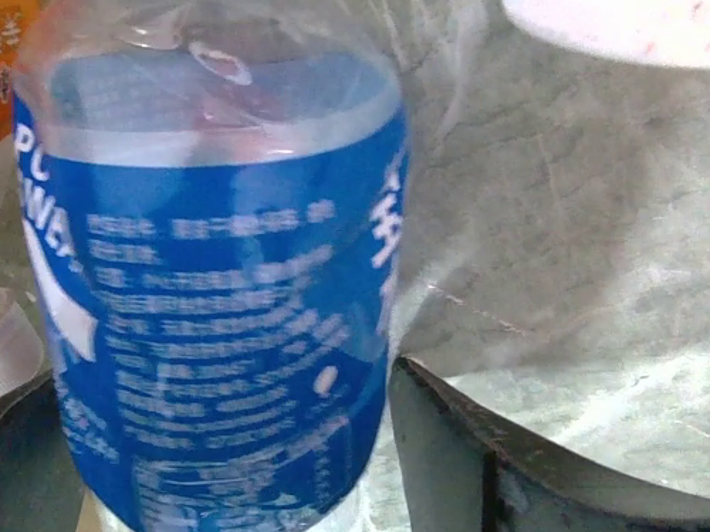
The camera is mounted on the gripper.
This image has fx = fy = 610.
How do the spot at pixel (x=592, y=423) and the spot at pixel (x=318, y=143) compare, which is closer to the camera?
It's the spot at pixel (x=318, y=143).

Range to the spot at pixel (x=411, y=94)? Round it.
11 centimeters or so.

Work out how far the spot at pixel (x=215, y=311) is from the camera's viewpoint. Round it.
Around 8 centimeters.

